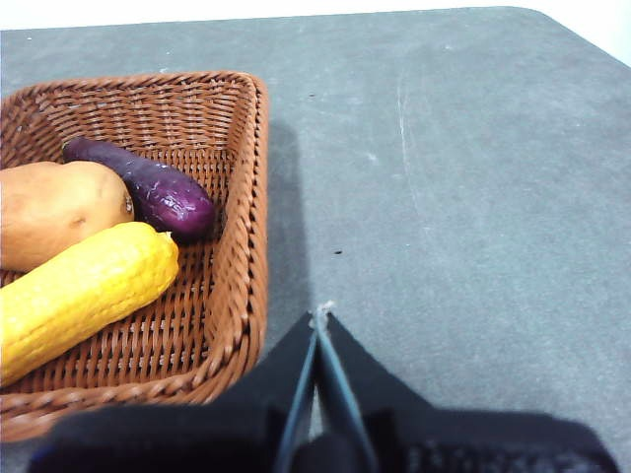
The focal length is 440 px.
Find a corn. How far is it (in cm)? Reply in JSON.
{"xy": [80, 297], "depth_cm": 20.4}
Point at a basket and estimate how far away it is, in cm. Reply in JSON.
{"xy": [236, 196], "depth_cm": 25.6}
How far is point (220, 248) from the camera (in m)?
0.28
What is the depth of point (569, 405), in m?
0.22
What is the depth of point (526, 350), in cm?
24.0
